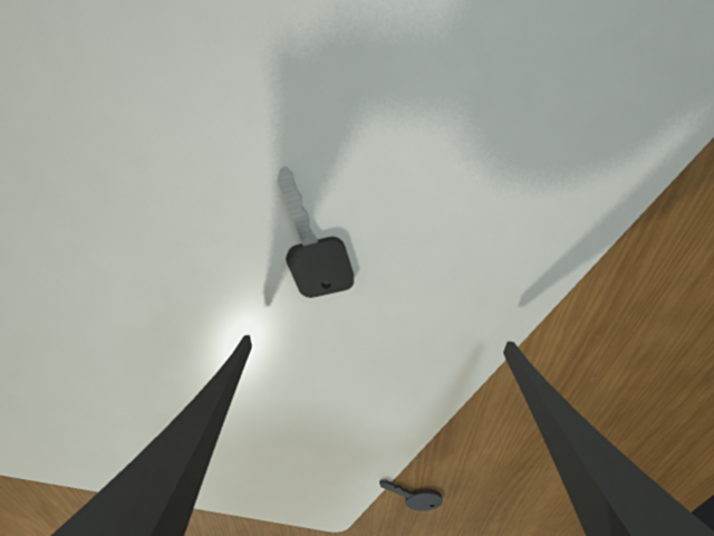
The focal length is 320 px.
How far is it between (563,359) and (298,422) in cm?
14.8

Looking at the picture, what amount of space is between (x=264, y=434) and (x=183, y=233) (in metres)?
0.134

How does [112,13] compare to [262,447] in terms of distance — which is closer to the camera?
[112,13]

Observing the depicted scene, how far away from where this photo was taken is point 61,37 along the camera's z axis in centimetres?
9.0

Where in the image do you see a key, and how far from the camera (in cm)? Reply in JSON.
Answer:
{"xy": [314, 251], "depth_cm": 12.2}

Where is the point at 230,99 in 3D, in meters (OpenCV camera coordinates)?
(-0.040, -0.053, 0.099)

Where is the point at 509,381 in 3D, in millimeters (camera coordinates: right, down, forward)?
(81, 60, 167)

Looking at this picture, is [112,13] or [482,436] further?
[482,436]

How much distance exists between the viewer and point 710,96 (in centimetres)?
9.9

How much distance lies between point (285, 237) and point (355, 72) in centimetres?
6.1

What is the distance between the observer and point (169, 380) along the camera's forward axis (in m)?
0.165

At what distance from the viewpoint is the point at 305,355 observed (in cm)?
15.6

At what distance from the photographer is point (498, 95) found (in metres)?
0.098

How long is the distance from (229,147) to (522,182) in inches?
4.04

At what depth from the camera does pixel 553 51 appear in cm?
9.3

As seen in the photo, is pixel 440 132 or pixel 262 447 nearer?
pixel 440 132

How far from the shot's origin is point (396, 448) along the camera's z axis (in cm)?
19.9

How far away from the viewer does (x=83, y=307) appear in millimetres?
140
